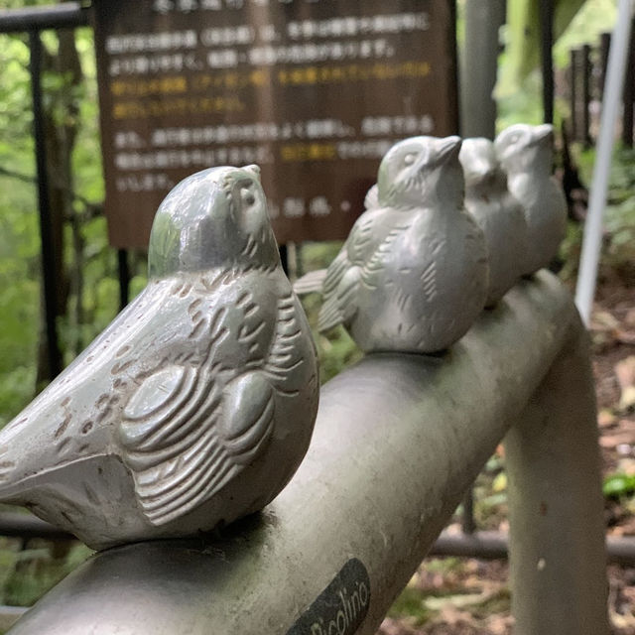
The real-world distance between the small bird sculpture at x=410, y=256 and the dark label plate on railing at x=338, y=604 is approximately twenty centimetres.
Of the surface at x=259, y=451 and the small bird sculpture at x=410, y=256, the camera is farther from the small bird sculpture at x=410, y=256.
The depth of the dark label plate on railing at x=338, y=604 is forty-two centimetres.
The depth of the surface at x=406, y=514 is forty-seven centimetres.
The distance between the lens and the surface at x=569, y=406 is eighty-three centimetres.
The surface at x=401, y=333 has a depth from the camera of fifty-seven centimetres.
